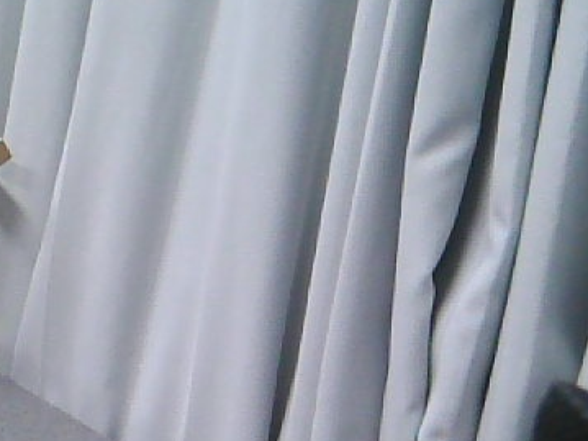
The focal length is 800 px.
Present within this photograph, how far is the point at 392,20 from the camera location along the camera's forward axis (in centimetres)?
59.9

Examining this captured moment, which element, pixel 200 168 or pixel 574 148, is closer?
pixel 574 148

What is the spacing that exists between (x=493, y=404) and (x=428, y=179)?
162 millimetres

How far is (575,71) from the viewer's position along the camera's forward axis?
0.525 metres

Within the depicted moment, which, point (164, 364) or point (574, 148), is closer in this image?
point (574, 148)

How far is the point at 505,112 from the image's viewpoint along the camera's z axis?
55.7cm

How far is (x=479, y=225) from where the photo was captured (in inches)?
22.75

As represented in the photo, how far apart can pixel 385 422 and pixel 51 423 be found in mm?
383

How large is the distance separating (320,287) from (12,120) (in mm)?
464

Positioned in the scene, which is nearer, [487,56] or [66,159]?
[487,56]

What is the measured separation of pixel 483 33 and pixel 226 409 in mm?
384

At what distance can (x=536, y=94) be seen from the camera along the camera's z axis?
54.7 cm

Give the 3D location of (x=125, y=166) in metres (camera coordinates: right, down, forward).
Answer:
(-0.171, -0.055, 0.807)

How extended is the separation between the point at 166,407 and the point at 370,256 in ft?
0.952

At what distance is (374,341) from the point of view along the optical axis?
2.064ft

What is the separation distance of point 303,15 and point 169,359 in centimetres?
35.5

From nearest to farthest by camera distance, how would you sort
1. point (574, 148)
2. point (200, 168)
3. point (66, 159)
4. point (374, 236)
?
1. point (574, 148)
2. point (374, 236)
3. point (200, 168)
4. point (66, 159)

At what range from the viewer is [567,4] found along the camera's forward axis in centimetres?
53.5

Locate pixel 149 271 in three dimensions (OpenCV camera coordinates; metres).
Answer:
(-0.149, 0.053, 0.823)

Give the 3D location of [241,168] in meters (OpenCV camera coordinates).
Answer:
(-0.046, -0.046, 0.707)

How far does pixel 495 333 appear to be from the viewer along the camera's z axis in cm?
55.6

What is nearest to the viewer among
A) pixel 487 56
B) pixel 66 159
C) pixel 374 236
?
pixel 487 56

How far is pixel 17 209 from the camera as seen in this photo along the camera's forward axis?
2.985 feet
